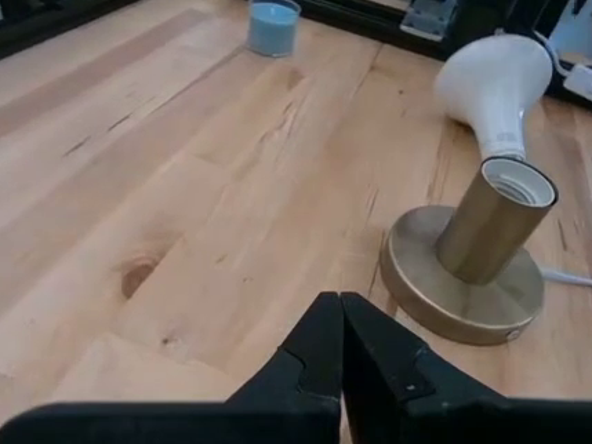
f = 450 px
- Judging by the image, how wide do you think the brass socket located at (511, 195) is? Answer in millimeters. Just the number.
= 39
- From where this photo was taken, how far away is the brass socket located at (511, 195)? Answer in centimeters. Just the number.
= 22.4
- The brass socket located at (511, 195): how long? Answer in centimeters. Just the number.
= 7.1
